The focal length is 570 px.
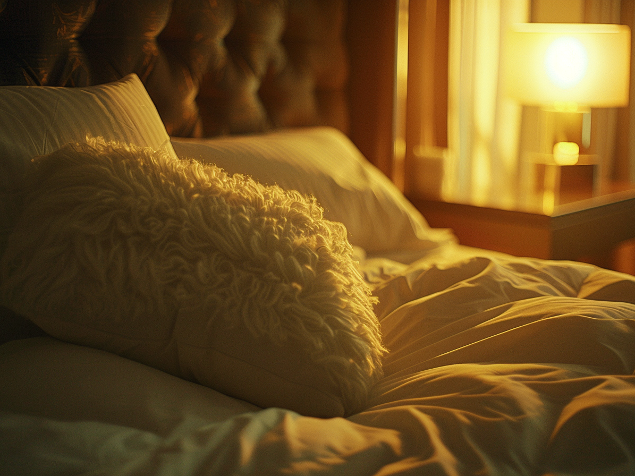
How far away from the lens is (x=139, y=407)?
1.75ft

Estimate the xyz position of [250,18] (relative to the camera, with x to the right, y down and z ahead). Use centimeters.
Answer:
(-17, -56, 145)

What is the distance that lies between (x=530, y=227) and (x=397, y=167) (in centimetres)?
52

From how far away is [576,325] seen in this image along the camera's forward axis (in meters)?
0.68

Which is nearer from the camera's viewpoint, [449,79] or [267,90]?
[267,90]

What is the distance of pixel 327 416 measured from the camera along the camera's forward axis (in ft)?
1.93

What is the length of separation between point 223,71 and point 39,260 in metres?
0.92

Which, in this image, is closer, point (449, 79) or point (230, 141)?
point (230, 141)

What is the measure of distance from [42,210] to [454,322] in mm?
533

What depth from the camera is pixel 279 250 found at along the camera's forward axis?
2.03ft

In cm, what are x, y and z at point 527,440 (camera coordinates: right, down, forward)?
(18, 17, 49)

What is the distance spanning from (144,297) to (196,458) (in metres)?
0.19

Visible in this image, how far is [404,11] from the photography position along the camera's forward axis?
75.0 inches

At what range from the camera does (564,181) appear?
1.88m

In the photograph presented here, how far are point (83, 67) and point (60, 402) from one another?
802mm

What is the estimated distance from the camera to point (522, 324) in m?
0.73

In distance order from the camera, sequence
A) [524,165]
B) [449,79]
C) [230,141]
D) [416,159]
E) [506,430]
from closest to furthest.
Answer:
[506,430], [230,141], [416,159], [449,79], [524,165]

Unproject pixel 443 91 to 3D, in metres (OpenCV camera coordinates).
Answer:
(0.47, -0.55, 2.15)

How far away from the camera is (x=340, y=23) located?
1.82 meters

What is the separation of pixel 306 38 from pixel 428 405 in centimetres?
133

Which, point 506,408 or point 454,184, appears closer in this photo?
point 506,408

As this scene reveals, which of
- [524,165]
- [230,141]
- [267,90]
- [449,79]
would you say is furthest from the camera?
[524,165]

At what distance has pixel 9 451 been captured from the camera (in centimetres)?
46
